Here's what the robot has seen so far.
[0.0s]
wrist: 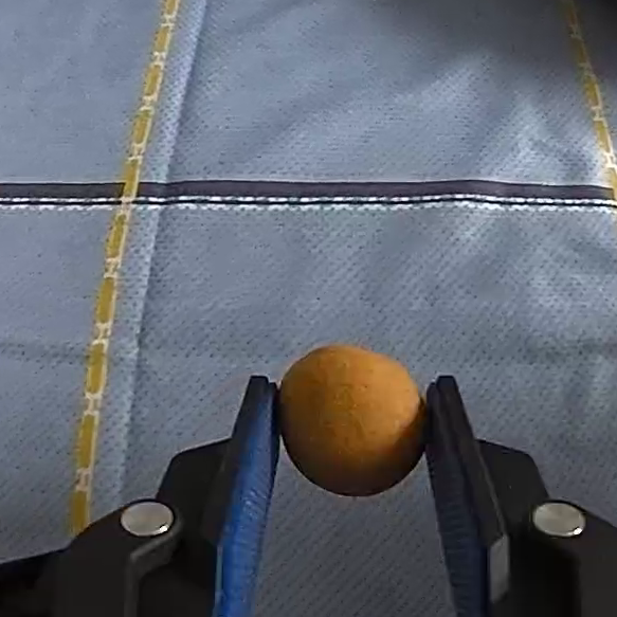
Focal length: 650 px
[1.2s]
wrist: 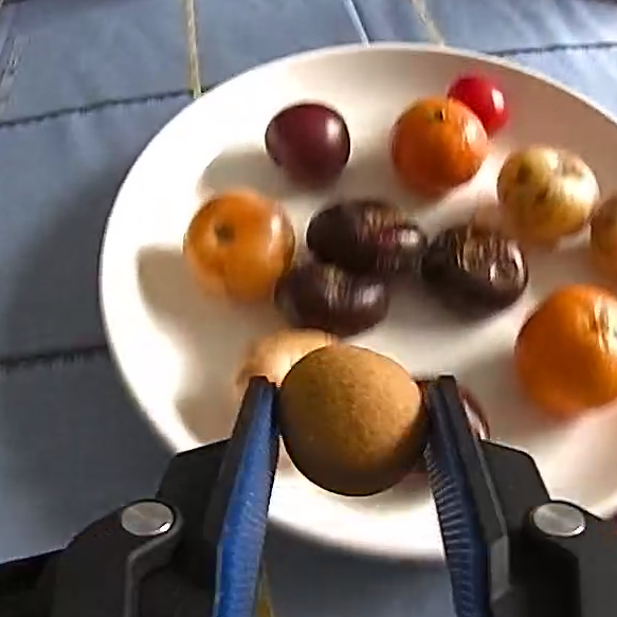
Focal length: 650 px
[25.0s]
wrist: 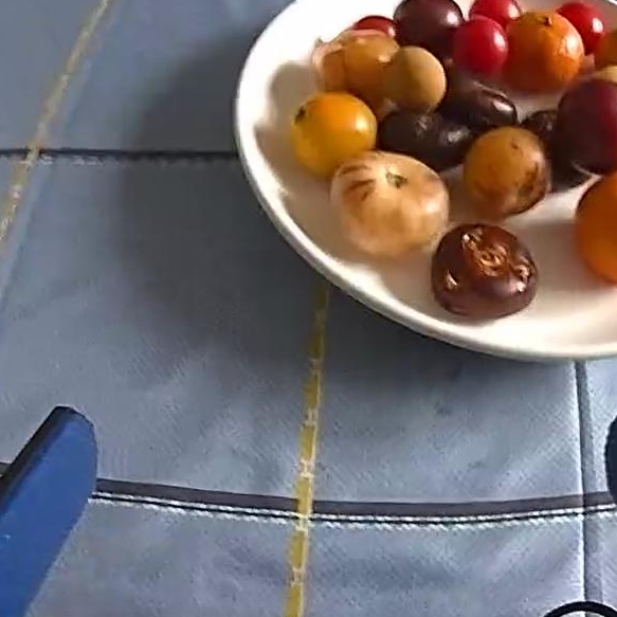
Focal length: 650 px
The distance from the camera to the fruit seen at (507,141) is 25.5 cm.
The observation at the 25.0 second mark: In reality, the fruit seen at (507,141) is 3.7 cm wide.
